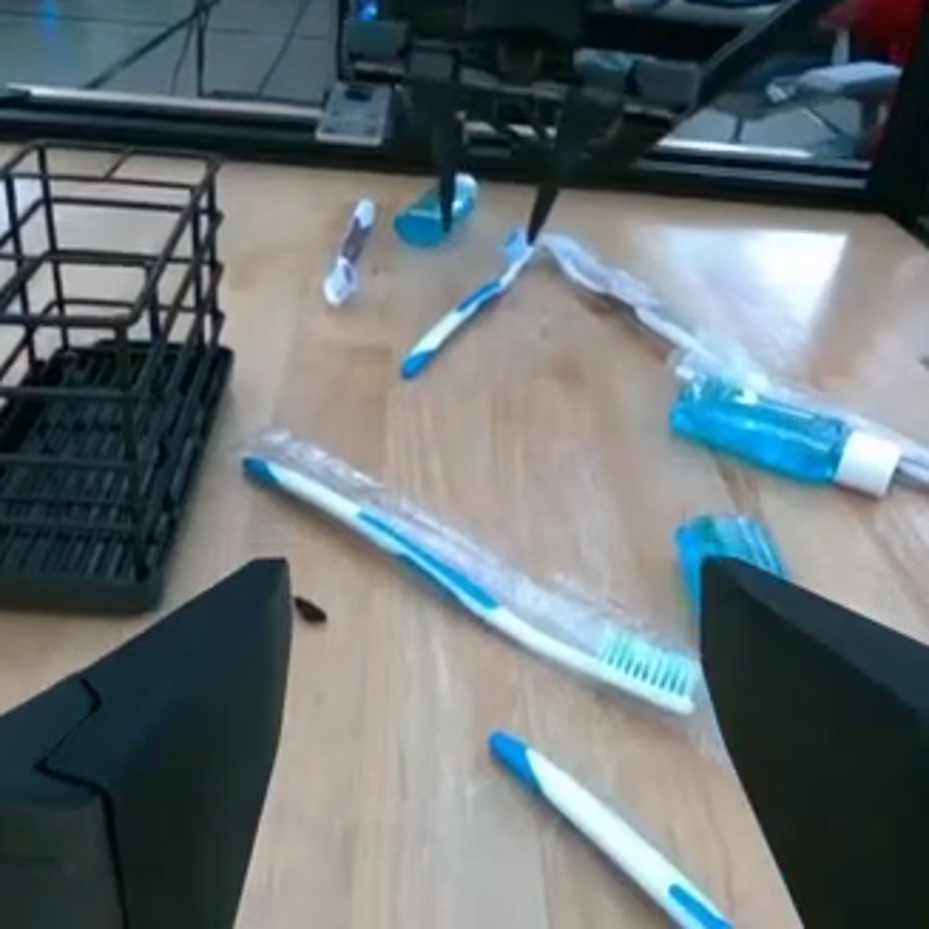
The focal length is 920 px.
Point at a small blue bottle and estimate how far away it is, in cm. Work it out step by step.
Location: (782, 436)
Edges: (681, 401), (890, 474)
Apparent size = sqrt((890 - 681)^2 + (474 - 401)^2) = 221 px
Real size ≈ 8.6 cm
Distance from the camera = focal length * real size / apparent size = 920 * 8.6 / 221 = 35.8 cm
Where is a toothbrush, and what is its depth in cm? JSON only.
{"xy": [544, 777], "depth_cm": 24.0}
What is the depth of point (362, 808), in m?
0.236
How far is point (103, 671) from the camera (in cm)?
7.5
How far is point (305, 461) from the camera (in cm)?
36.1
